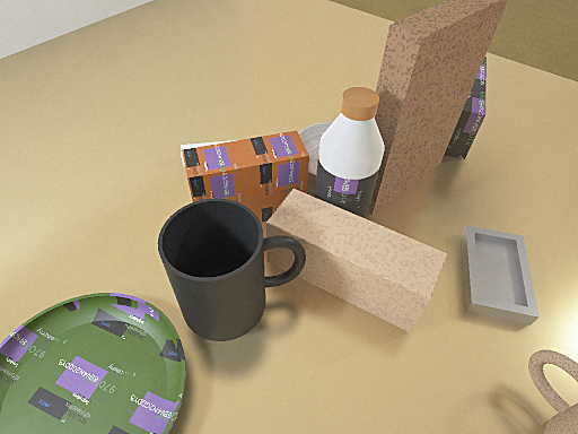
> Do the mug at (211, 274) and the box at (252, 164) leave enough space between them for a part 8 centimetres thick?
no
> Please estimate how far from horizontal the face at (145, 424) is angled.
0 degrees
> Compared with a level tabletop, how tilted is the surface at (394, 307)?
90 degrees
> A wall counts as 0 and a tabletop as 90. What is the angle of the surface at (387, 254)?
90 degrees
